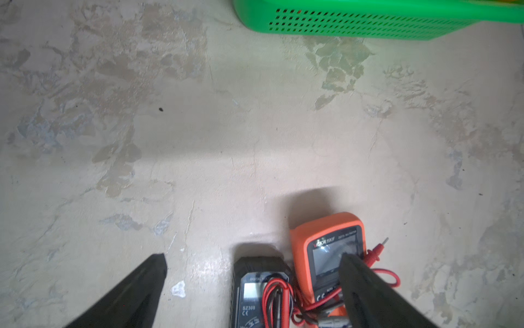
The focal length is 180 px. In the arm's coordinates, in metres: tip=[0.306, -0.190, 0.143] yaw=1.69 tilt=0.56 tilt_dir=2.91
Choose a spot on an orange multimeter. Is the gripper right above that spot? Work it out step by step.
Orange multimeter: at (332, 236)
Spot straight below the gripper: (233, 211)
Offset right in the picture ≈ 0.096 m
Offset up in the picture ≈ -0.019 m
Picture right, in the arm's axes = (cos(yaw), sin(yaw)) = (cos(1.69), sin(1.69)) = (-0.119, 0.993)
Picture up, in the arm's axes = (-sin(yaw), cos(yaw)) = (-0.993, -0.119)
Move = offset right × picture right + offset up × picture up = 0.096 × (-0.119, 0.993) + (-0.019) × (-0.993, -0.119) = (0.007, 0.098) m
Target = tip + move = (0.306, -0.190) + (0.007, 0.098) = (0.313, -0.092) m
Length of the move = √(0.007² + 0.098²) = 0.098 m
Lined up (within 0.02 m)? 0.098 ≥ 0.02, so no
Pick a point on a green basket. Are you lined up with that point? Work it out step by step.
Green basket: at (332, 12)
Spot straight below the gripper: (233, 211)
Offset right in the picture ≈ 0.091 m
Offset up in the picture ≈ 0.190 m
Picture right, in the arm's axes = (cos(yaw), sin(yaw)) = (cos(1.69), sin(1.69)) = (-0.119, 0.993)
Picture up, in the arm's axes = (-sin(yaw), cos(yaw)) = (-0.993, -0.119)
Move = offset right × picture right + offset up × picture up = 0.091 × (-0.119, 0.993) + 0.190 × (-0.993, -0.119) = (-0.199, 0.068) m
Target = tip + move = (0.306, -0.190) + (-0.199, 0.068) = (0.107, -0.122) m
Length of the move = √((-0.199)² + 0.068²) = 0.210 m
Lined up (within 0.02 m)? 0.210 ≥ 0.02, so no
